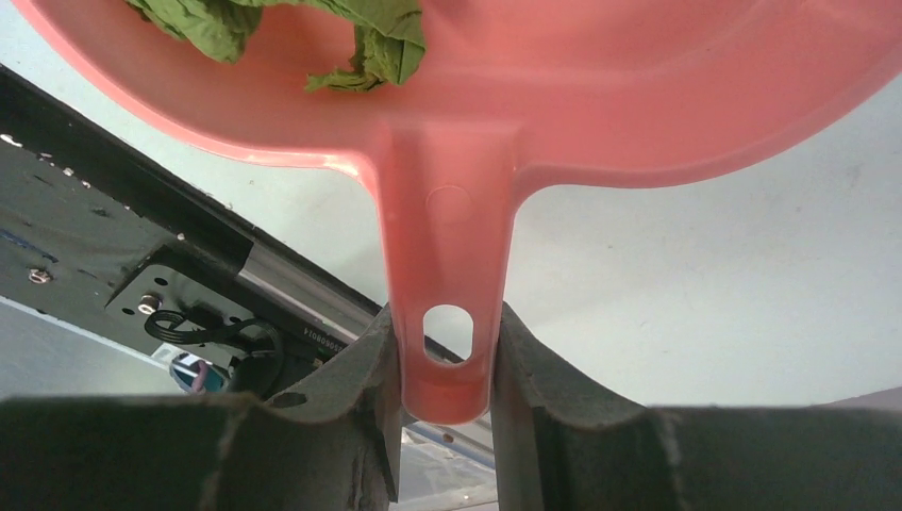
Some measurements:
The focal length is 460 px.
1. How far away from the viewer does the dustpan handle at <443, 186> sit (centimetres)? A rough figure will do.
~9cm
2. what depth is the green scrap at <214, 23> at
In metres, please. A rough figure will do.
~0.08m
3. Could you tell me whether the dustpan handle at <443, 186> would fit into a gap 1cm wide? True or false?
false
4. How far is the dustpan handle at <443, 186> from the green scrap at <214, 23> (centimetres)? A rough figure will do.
~5cm
